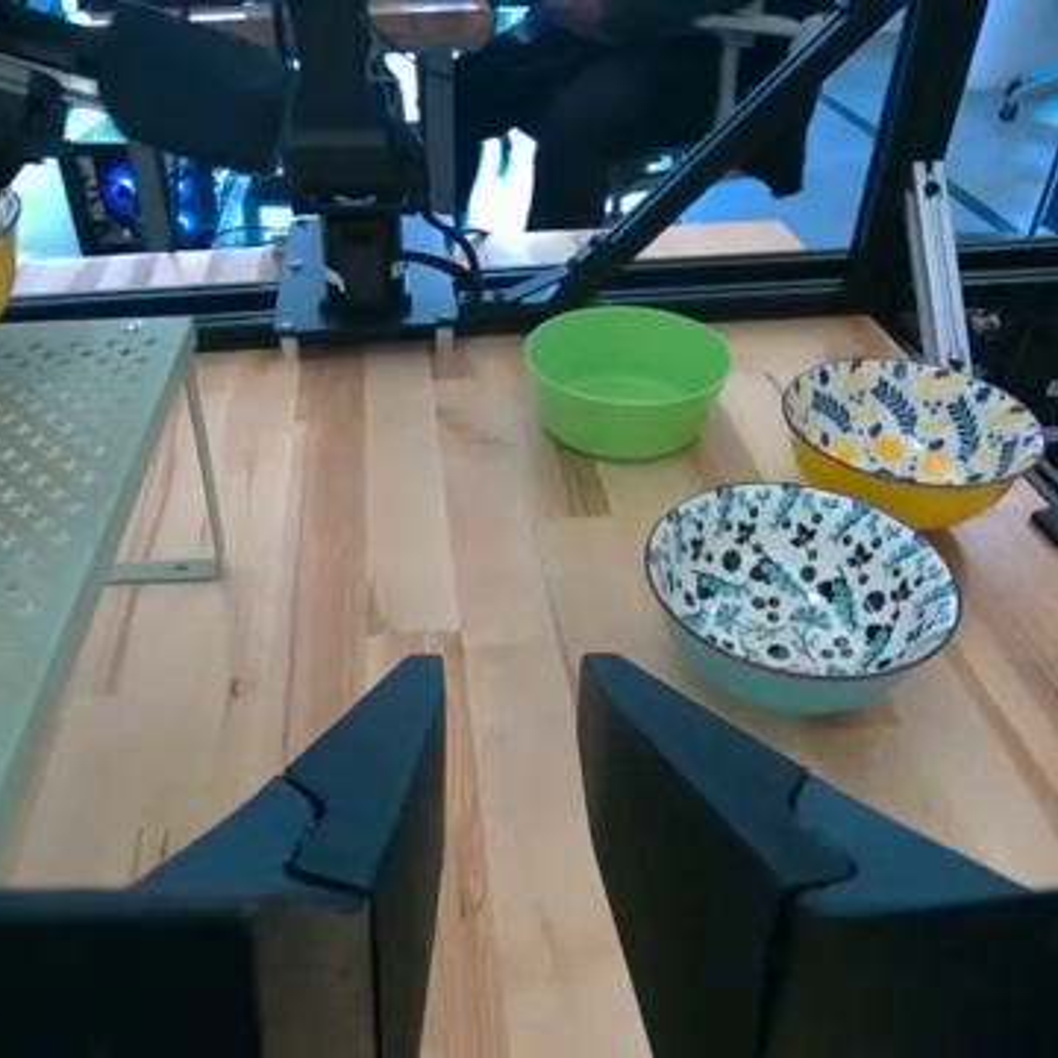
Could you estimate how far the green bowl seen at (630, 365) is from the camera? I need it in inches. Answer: 23.6 in
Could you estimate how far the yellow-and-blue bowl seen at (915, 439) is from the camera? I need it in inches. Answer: 20.5 in
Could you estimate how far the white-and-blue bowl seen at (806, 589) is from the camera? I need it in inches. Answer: 17.0 in
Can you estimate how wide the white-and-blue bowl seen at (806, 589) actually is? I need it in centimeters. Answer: 11.7 cm
